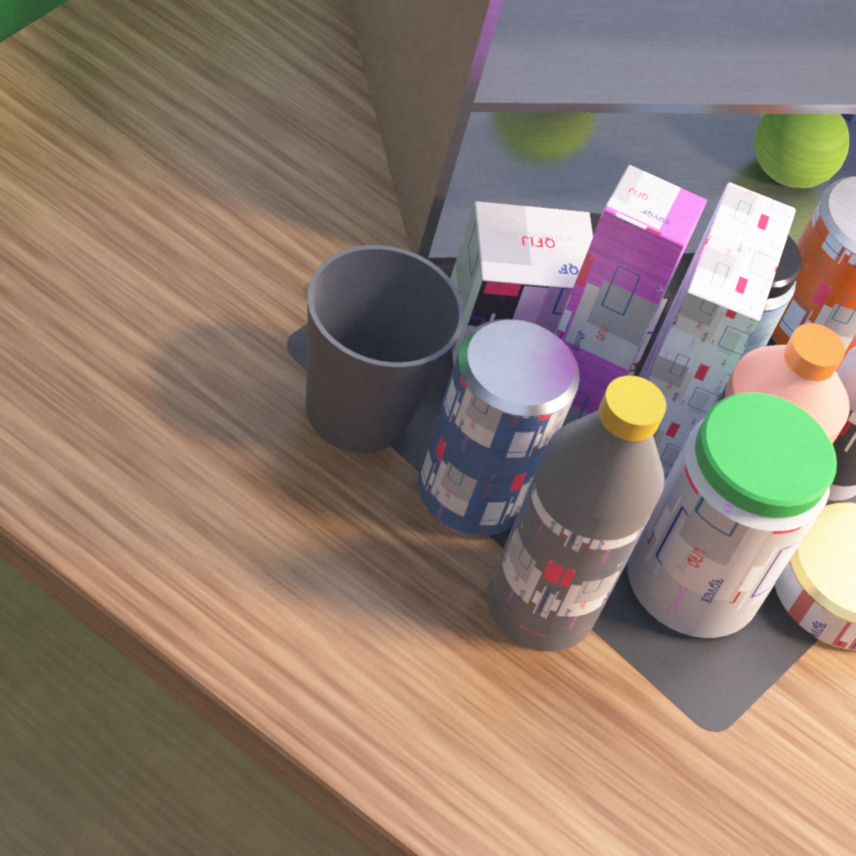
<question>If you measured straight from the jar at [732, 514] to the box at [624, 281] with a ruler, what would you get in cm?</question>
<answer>13.6 cm</answer>
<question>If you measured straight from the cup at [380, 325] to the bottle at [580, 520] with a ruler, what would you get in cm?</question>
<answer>21.9 cm</answer>
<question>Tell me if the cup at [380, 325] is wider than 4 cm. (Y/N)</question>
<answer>Y</answer>
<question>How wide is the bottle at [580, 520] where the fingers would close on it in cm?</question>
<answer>6.2 cm</answer>
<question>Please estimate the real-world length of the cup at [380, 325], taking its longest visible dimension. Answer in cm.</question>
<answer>11.8 cm</answer>
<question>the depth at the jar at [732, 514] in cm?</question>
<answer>95.3 cm</answer>
